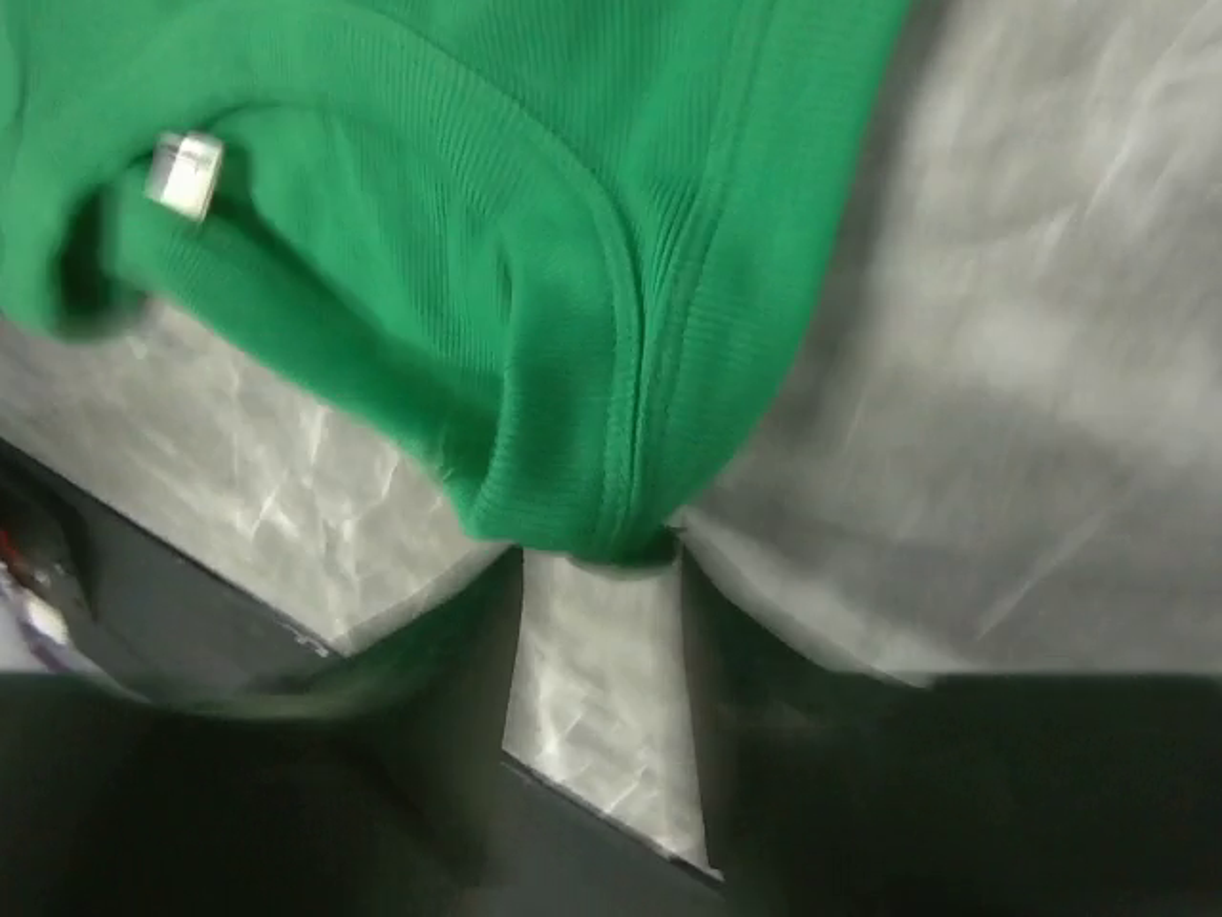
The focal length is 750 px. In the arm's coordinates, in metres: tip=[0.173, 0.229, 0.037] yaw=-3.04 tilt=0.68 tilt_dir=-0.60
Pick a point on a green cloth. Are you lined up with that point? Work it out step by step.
Green cloth: at (527, 230)
Spot straight below the gripper: (599, 547)
Offset right in the image ≈ -0.018 m
Offset up in the image ≈ 0.059 m
Image right, in the arm's axes = (cos(yaw), sin(yaw)) = (cos(-3.04), sin(-3.04)) = (-0.995, -0.101)
Image up, in the arm's axes = (-sin(yaw), cos(yaw)) = (0.101, -0.995)
Move = offset right × image right + offset up × image up = -0.018 × (-0.995, -0.101) + 0.059 × (0.101, -0.995) = (0.024, -0.057) m
Goal = tip + move = (0.173, 0.229) + (0.024, -0.057) = (0.197, 0.172) m
Distance to move = √(0.024² + (-0.057)²) = 0.062 m
Lined up (within 0.02 m)? 0.062 ≥ 0.02, so no
